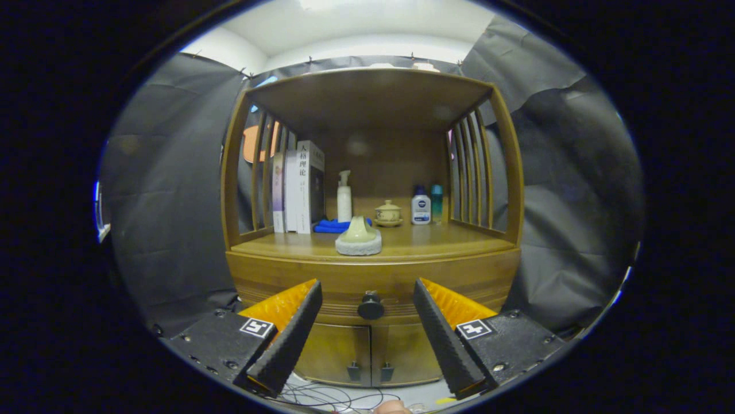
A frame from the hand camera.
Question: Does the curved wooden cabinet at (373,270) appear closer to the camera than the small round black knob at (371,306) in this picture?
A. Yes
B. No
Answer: B. No

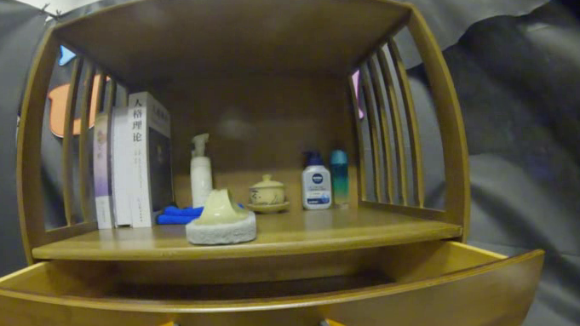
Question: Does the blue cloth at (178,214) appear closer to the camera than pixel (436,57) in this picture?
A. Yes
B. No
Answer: B. No

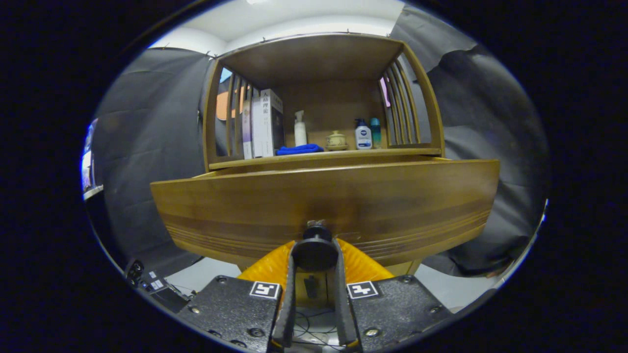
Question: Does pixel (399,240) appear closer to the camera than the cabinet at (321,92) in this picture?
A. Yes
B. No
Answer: A. Yes

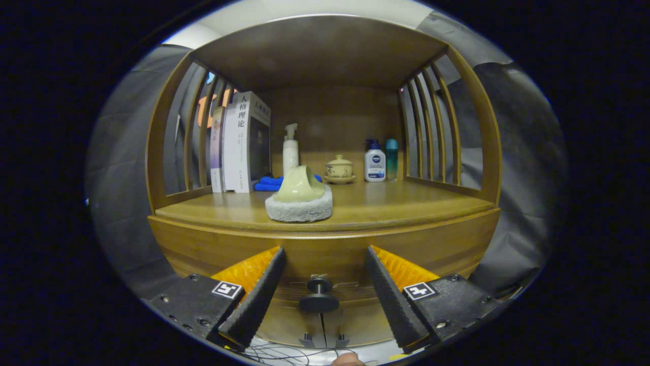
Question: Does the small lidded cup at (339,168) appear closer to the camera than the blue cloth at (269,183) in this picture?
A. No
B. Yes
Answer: A. No

